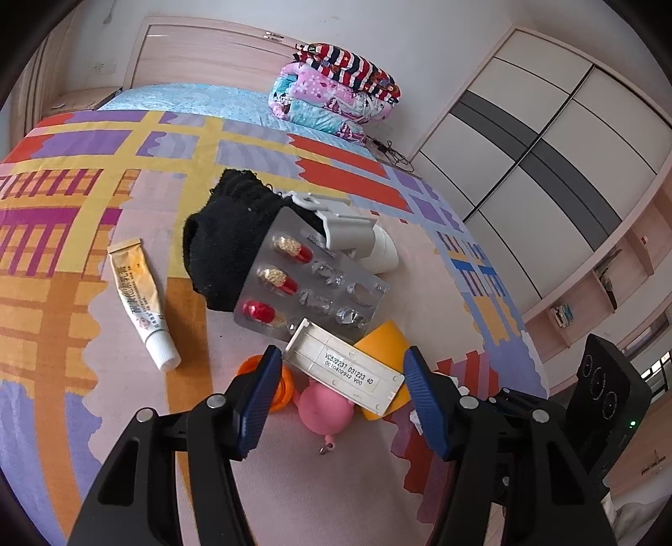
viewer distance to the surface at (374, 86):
1122 mm.
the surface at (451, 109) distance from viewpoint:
1722 mm.
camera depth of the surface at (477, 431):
61 mm.
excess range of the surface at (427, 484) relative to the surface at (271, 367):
35 mm.
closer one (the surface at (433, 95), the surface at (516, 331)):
The surface at (516, 331).
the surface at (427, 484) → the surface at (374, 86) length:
1619 mm.
